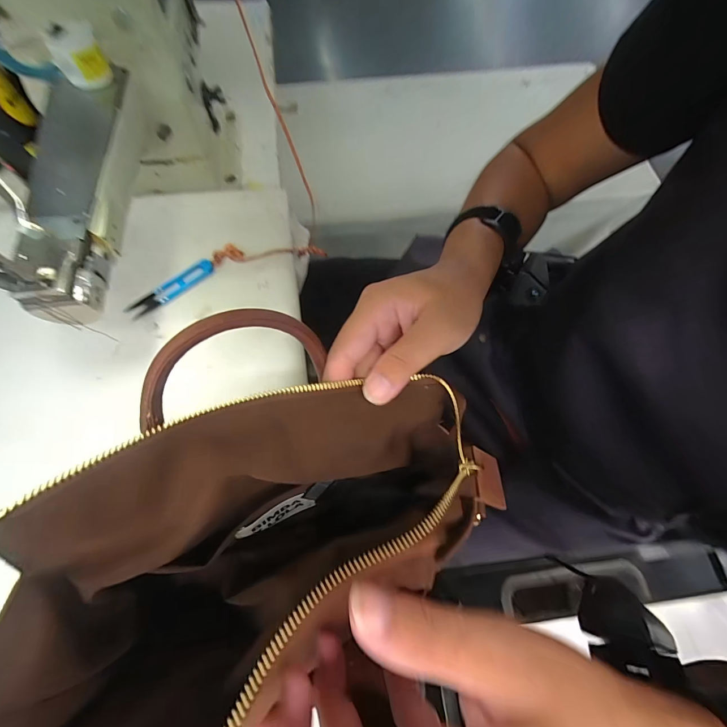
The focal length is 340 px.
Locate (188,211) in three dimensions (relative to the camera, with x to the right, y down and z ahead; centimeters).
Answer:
(-20.9, -18.1, 40.5)

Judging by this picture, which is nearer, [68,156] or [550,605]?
[68,156]

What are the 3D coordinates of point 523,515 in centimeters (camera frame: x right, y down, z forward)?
(18.4, 17.5, 39.9)

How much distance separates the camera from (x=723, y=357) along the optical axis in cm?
21.0

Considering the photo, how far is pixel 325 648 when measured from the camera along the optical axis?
0.169 meters

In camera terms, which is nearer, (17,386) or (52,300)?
(52,300)

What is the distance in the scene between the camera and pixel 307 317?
22.43 inches

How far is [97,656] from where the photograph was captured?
0.182 meters

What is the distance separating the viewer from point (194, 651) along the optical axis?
0.714 feet

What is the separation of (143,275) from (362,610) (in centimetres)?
42.1

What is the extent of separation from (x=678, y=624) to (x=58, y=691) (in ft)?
2.663

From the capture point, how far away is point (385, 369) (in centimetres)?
21.1

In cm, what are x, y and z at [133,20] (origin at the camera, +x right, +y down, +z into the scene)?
(-20.1, -30.1, 29.5)

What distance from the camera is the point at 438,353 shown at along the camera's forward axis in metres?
0.215

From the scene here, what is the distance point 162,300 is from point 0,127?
0.789ft

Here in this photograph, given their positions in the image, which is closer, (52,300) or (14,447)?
(52,300)

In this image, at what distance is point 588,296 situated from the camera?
0.289 meters

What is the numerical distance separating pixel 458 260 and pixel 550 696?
0.237m

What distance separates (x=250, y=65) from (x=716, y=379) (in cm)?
74.5

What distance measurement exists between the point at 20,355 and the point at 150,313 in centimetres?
12.3

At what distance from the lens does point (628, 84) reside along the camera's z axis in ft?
0.941

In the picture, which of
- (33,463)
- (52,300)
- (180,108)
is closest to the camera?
(52,300)

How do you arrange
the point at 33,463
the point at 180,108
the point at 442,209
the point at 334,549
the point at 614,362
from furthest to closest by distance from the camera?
1. the point at 442,209
2. the point at 180,108
3. the point at 33,463
4. the point at 614,362
5. the point at 334,549
